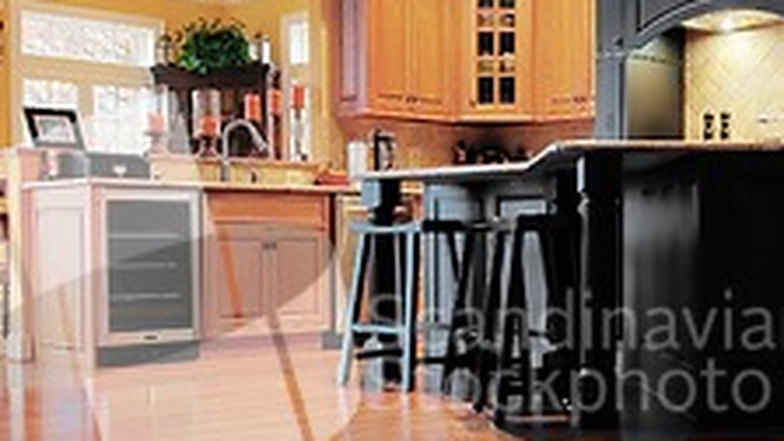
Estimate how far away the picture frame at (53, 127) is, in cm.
694.5
